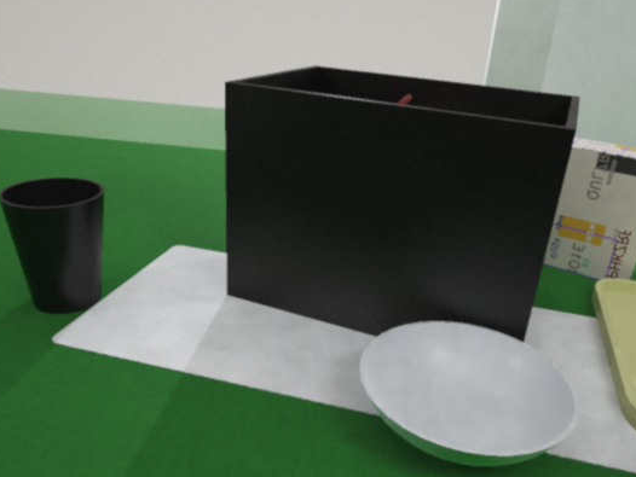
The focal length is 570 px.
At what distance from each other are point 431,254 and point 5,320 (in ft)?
1.31

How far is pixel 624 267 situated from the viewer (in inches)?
26.52

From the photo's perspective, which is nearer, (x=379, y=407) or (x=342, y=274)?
(x=379, y=407)

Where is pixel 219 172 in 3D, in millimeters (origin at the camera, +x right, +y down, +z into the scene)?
(-175, -118, 1020)

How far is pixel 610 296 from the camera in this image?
0.65m

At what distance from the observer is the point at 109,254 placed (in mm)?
684

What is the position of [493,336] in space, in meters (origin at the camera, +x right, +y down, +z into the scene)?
(0.152, 0.084, 0.484)

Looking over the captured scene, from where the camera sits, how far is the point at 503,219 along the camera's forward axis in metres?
0.46

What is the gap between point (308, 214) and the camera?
1.743ft

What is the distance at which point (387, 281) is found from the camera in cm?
52.1

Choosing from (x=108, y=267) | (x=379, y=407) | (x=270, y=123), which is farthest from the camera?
(x=108, y=267)

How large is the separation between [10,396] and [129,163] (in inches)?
25.77

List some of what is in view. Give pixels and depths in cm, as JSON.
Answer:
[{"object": "cup", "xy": [58, 239], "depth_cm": 51.7}, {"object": "bowl", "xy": [468, 393], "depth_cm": 46.7}]

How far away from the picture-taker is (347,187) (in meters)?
0.51

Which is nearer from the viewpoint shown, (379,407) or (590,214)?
(379,407)

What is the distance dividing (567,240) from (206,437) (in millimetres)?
510

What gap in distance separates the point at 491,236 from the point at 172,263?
0.37 meters

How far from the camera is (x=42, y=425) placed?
414 millimetres
